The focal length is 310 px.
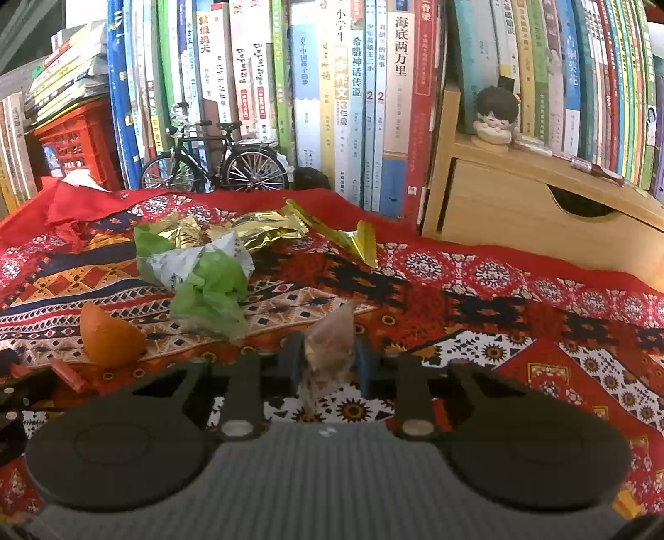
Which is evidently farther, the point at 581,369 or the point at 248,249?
the point at 248,249

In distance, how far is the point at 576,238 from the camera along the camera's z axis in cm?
19.5

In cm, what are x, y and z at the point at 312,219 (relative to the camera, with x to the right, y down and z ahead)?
(-1.2, -3.4, 22.6)

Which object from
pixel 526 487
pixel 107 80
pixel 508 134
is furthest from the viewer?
pixel 107 80

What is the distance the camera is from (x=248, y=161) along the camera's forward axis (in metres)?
0.281

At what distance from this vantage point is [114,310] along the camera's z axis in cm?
18.7

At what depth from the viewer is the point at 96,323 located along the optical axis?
0.145m

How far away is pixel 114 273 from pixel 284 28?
26.4 cm

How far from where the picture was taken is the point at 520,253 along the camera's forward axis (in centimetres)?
21.8

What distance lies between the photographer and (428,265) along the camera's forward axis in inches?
8.83

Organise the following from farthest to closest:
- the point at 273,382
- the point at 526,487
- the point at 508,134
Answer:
the point at 508,134
the point at 273,382
the point at 526,487

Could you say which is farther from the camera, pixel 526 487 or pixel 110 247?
pixel 110 247

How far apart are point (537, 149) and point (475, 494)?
0.865ft

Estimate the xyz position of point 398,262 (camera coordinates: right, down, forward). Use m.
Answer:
(0.052, -0.002, 0.228)

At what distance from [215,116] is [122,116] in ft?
0.408

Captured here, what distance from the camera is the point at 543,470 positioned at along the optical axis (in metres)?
0.036

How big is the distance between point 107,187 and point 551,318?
48.6cm

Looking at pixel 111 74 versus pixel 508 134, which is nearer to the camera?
pixel 508 134

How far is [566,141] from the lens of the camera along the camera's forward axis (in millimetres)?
208

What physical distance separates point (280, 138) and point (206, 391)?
263 millimetres

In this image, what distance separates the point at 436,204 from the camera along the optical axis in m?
0.239

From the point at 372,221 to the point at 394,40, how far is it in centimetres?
15.9

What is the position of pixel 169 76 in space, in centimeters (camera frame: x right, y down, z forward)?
(-16.8, -19.9, 25.0)
